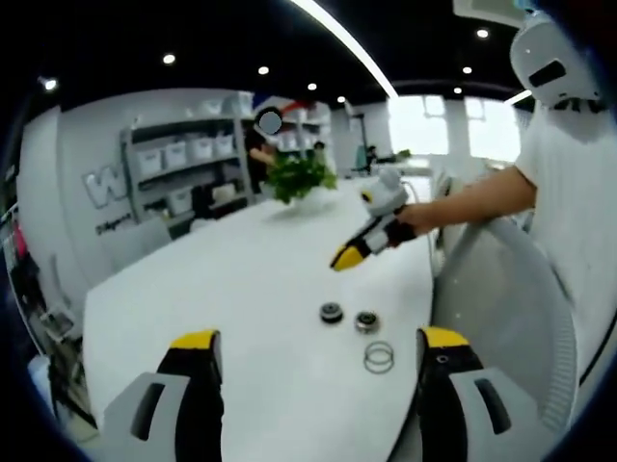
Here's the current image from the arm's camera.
> Is the spot at pixel column 350, row 250 or the spot at pixel column 194, row 269 the nearer one?
Looking at the spot at pixel column 350, row 250 and the spot at pixel column 194, row 269, the camera sits closer to the spot at pixel column 350, row 250.
> In this picture, how far from the camera is the spot at pixel column 200, row 127? Report lengths in cm.
The spot at pixel column 200, row 127 sits 206.3 cm from the camera.
> I wonder if the spot at pixel column 185, row 228 is further away from the camera than the spot at pixel column 468, row 193.
yes
> When you look at this photo, can you tell me which of the two, the spot at pixel column 397, row 320 or the spot at pixel column 396, row 379, is positioned farther away from the camera that took it?
For the spot at pixel column 397, row 320 versus the spot at pixel column 396, row 379, the deeper object is the spot at pixel column 397, row 320.
> Work out how far the spot at pixel column 397, row 320 is from the spot at pixel column 194, row 269. Report lengths in cm.
A straight line from the spot at pixel column 397, row 320 to the spot at pixel column 194, row 269 would be 63.3 cm long.
